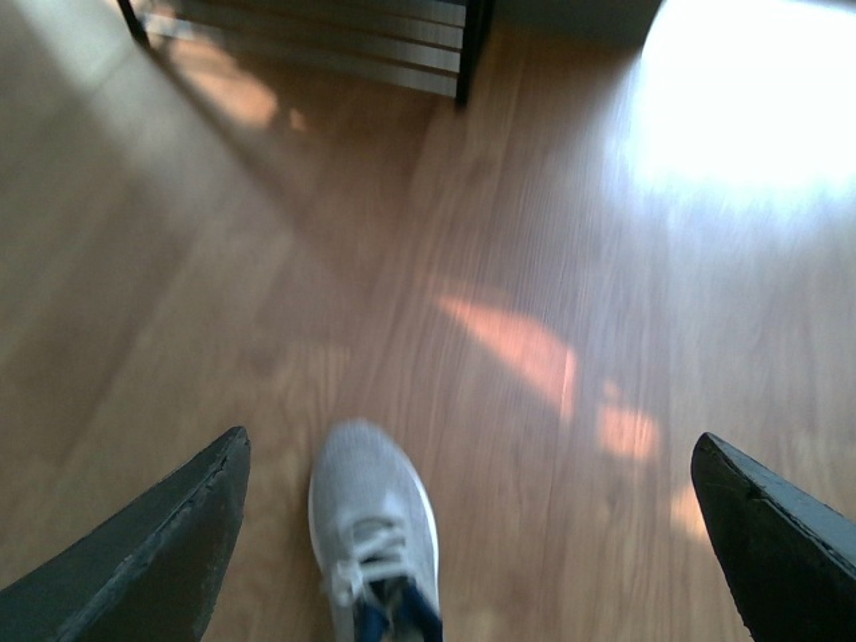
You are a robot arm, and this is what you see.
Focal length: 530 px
Question: How far apart are the jaw tips and the grey knit sneaker at (379, 562)?
Answer: I'd put it at 33.9 cm.

